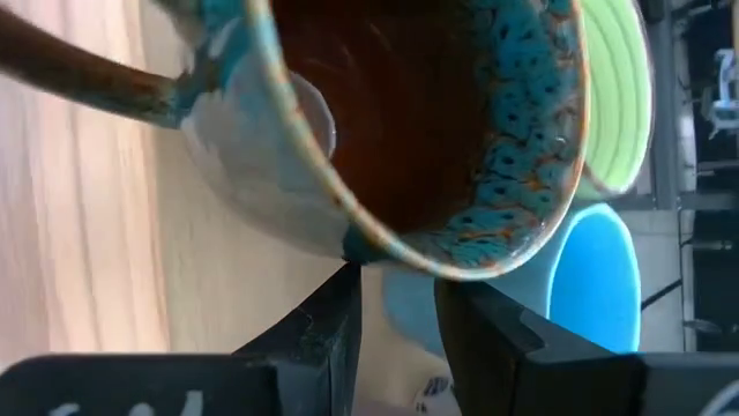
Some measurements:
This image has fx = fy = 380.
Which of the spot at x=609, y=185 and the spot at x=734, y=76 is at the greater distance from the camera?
The spot at x=734, y=76

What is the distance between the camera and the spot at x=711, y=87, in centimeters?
Roughly 205.8 centimetres

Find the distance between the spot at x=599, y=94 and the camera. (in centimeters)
Roughly 16.8 centimetres

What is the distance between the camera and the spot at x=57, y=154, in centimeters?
Roughly 13.0 centimetres

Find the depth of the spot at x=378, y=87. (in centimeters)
Roughly 13.8 centimetres

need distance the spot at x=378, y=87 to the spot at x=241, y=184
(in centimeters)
Roughly 7.8 centimetres

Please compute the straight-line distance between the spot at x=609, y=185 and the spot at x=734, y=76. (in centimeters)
Roughly 268.7 centimetres

